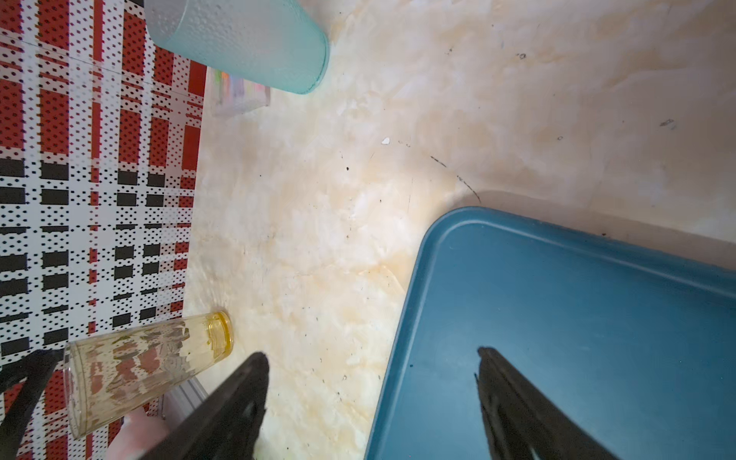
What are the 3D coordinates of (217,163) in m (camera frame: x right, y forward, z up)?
(-0.212, 0.359, 0.082)

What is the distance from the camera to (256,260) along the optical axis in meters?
0.313

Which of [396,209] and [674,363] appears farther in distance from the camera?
[396,209]

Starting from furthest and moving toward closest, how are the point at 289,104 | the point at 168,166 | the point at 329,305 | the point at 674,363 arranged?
1. the point at 168,166
2. the point at 289,104
3. the point at 329,305
4. the point at 674,363

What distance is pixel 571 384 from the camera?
14.2 cm

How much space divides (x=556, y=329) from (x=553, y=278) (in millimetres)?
27

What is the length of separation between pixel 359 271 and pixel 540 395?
164 mm

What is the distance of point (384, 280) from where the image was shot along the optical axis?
0.212 metres

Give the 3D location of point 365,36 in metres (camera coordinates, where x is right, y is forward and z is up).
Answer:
(-0.004, 0.215, 0.148)

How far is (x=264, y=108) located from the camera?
29.6 cm

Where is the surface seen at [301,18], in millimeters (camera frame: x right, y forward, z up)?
(-55, 206, 156)

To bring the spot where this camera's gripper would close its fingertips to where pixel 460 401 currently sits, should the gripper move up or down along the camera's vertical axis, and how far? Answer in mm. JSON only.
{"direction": "down", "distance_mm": 61}

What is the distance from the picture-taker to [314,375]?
261 mm

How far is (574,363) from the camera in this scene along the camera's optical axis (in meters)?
0.141

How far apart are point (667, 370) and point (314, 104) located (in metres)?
0.292

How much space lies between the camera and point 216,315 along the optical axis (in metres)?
0.346

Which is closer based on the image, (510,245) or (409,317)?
(510,245)

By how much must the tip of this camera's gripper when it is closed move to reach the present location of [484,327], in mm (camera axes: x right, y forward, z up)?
(74, 71, -10)

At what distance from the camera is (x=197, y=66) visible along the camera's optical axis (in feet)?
1.362

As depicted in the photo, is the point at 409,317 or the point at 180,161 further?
the point at 180,161

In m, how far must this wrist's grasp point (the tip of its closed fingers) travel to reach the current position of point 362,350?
0.141

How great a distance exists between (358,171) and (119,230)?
1.353ft

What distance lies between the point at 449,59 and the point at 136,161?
18.00 inches

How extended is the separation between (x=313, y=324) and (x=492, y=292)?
6.84 inches

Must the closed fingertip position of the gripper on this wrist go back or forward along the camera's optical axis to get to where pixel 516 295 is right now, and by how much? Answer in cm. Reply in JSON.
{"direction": "forward", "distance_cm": 6.1}

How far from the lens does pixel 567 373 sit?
143 mm

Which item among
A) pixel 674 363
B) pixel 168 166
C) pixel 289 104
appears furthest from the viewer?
pixel 168 166
